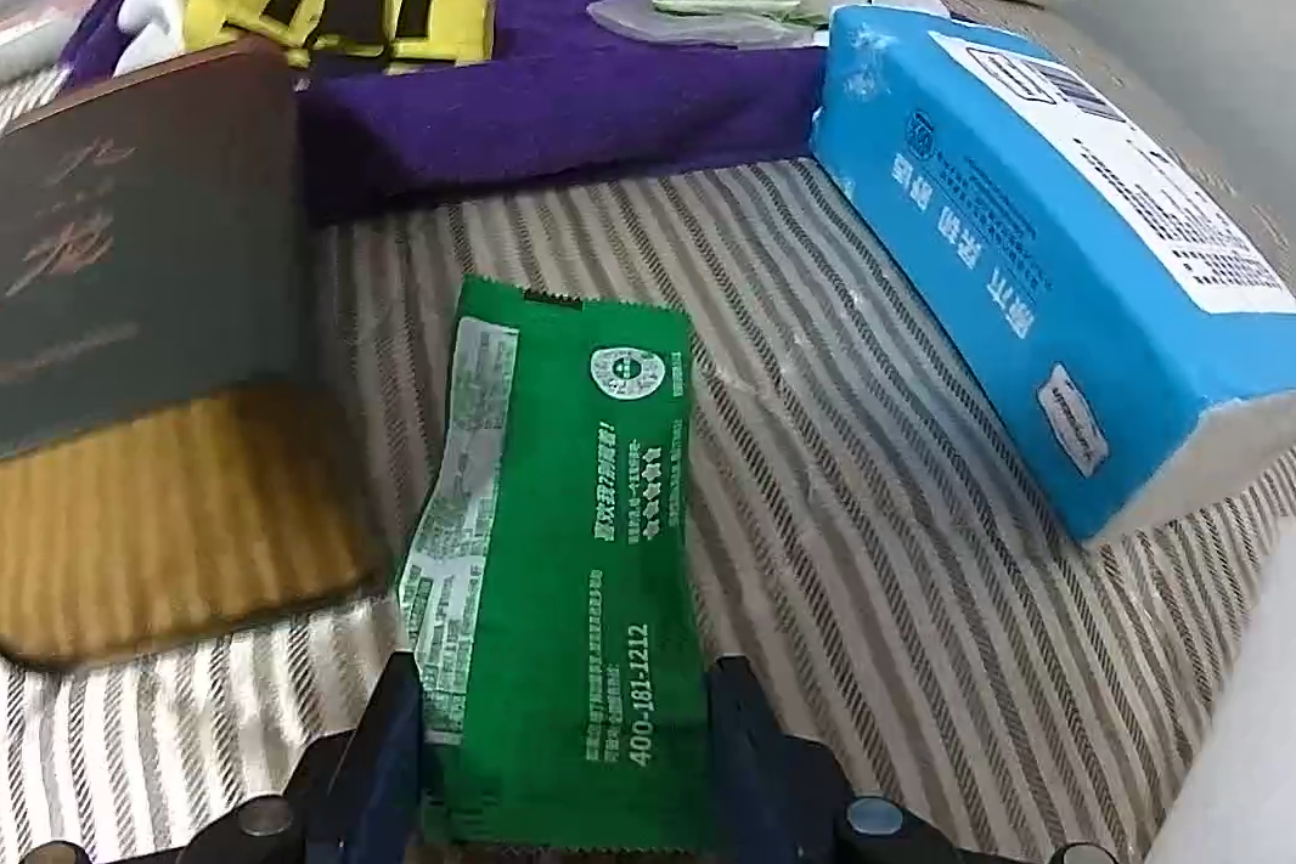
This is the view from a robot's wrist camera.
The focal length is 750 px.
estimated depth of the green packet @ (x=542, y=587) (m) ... 0.129
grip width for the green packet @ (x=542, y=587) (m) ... 0.051
